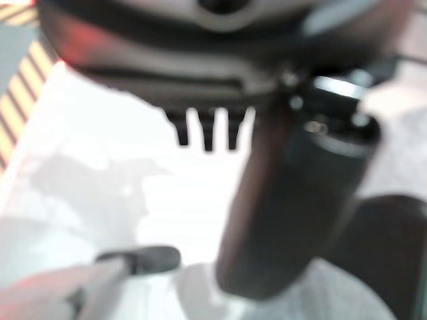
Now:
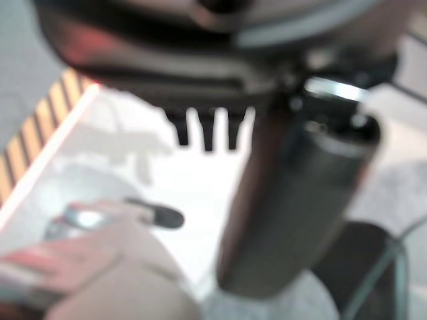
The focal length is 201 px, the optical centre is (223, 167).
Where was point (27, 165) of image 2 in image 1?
out of view
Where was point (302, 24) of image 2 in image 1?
moved
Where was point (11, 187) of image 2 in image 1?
out of view
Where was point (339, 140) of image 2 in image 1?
on the gripper
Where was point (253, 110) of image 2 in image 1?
on the gripper
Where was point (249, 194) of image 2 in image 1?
on the gripper
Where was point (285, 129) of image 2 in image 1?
on the gripper
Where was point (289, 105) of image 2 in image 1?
on the gripper
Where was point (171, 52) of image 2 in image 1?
on the gripper
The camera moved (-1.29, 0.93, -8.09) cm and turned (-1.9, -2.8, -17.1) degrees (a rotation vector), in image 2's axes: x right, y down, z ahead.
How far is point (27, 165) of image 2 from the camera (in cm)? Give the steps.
Same point in image 1: out of view, so can't triangulate
Depth by eye ≈ 50.4 cm
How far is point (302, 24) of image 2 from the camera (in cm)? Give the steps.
Same point in image 1: it moved, so can't triangulate
Depth by eye ≈ 4.3 cm
